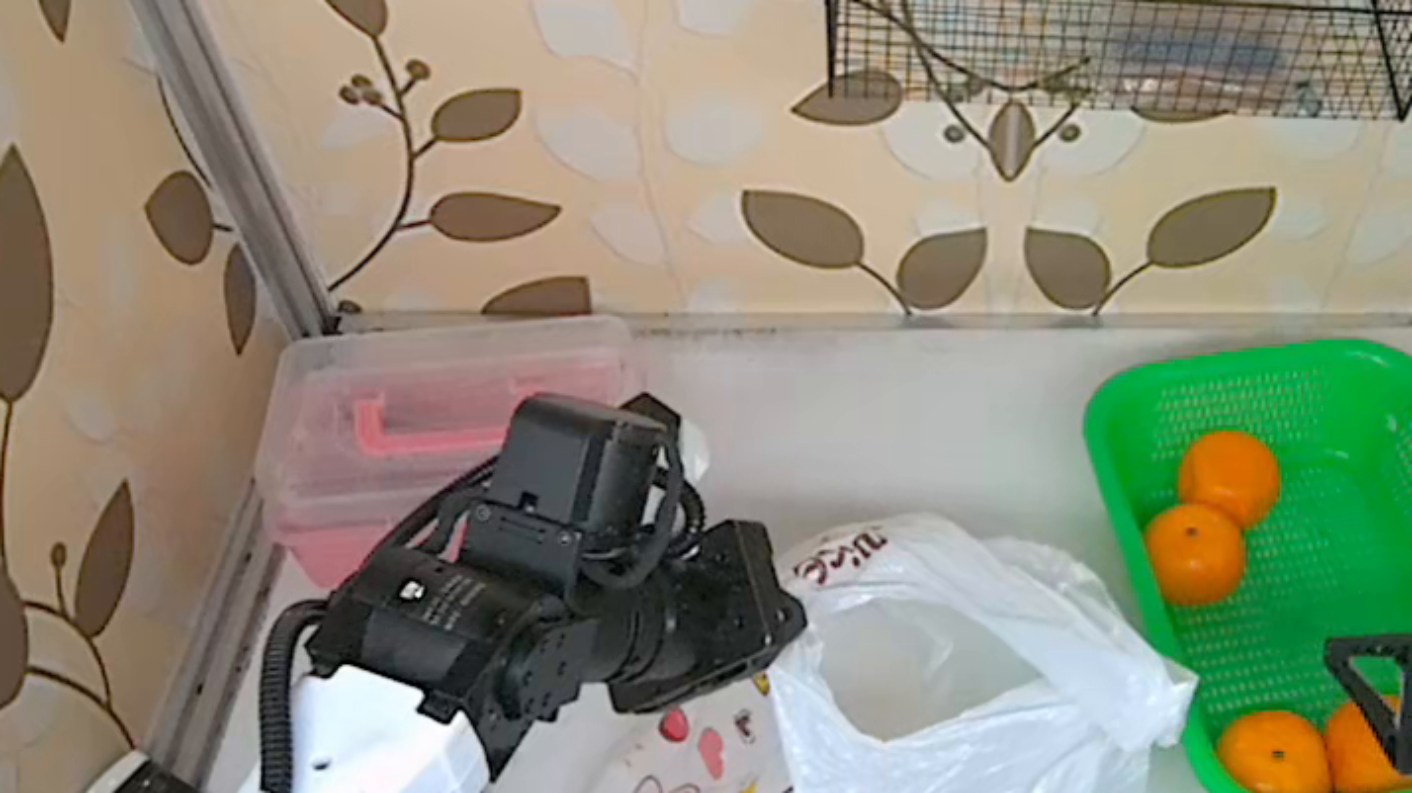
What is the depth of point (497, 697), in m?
0.524
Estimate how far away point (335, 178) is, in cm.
116.8
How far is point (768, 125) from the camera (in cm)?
111.6
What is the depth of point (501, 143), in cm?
113.7
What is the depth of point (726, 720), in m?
0.839
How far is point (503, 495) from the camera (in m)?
0.583
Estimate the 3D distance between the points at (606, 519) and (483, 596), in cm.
7.6
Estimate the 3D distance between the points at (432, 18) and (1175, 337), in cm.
63.1
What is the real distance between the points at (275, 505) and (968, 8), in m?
0.604
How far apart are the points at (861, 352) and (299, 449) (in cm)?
44.3
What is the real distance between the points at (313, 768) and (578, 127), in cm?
73.9
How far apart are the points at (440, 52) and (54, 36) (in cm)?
25.1
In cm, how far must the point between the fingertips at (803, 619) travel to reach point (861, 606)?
3.4
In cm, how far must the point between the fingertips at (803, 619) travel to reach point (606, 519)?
19.7
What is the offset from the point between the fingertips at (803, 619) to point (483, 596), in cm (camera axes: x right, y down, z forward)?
-9.9, -3.3, -24.0
